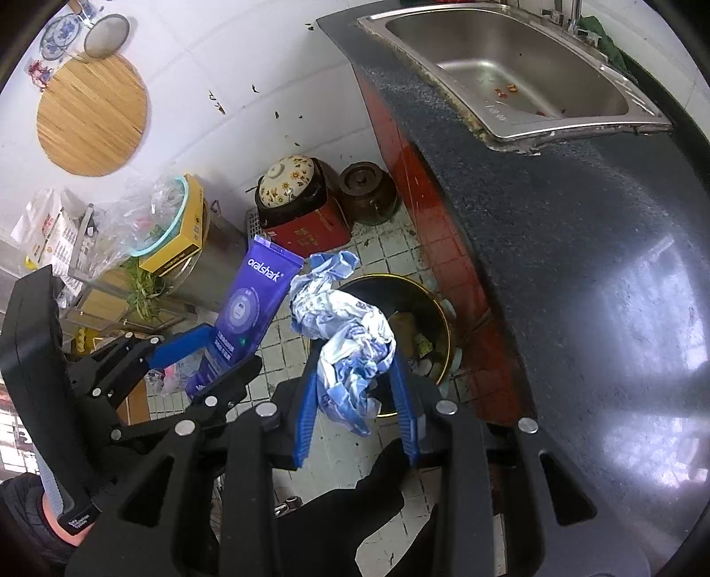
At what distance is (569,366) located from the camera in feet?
0.431

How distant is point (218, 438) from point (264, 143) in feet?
3.201

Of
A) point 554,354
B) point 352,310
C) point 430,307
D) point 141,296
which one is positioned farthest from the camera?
point 141,296

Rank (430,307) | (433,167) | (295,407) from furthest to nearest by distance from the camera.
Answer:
(430,307)
(433,167)
(295,407)

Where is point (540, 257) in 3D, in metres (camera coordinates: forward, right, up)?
(0.156, 0.127, 0.023)

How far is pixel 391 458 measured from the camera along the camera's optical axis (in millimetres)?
731

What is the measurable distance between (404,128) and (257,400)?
1069 millimetres

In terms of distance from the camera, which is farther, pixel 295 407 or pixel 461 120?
pixel 461 120

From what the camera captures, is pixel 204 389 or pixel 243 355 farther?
pixel 243 355

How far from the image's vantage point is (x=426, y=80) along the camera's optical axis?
0.236m

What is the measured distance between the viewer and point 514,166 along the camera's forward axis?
17.9cm

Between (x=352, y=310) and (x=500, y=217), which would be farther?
(x=500, y=217)

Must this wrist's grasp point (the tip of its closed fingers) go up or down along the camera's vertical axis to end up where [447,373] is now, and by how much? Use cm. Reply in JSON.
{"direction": "down", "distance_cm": 9.3}

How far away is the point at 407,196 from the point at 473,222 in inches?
24.74

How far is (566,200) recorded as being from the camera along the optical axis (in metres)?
0.159

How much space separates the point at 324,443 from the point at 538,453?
97.9 cm

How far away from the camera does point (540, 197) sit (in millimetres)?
166

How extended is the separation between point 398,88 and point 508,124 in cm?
13.5

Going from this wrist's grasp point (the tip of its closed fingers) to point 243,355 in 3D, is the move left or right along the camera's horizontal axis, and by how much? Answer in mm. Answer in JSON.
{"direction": "left", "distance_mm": 74}

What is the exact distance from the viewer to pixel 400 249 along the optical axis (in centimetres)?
101.4

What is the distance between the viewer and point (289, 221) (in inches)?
33.85

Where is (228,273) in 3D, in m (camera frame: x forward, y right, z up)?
(0.945, -0.480, 0.069)

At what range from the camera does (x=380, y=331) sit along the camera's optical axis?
0.353ft

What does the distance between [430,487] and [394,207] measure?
3.457ft

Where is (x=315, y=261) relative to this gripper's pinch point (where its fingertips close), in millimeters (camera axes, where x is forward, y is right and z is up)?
(13, -22, 52)

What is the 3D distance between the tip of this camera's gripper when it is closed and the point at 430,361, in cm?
50.1

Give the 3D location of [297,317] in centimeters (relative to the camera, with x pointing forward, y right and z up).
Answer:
(12.1, -2.7, -1.2)
